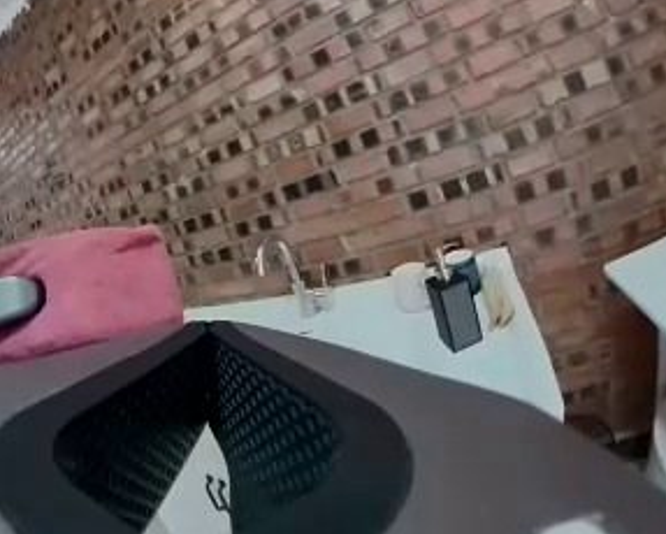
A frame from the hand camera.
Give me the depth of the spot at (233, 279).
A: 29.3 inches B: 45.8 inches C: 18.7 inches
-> B
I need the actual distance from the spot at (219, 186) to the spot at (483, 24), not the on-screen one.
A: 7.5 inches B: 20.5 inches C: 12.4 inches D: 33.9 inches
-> D
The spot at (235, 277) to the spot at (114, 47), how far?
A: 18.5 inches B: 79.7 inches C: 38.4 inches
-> C
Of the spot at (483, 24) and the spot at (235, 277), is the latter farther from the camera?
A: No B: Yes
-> B
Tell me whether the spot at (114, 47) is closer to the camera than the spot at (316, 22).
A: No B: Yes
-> A
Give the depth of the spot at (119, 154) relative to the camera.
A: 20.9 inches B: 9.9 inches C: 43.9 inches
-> C
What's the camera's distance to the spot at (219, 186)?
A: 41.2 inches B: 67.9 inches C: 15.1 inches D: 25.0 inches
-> A
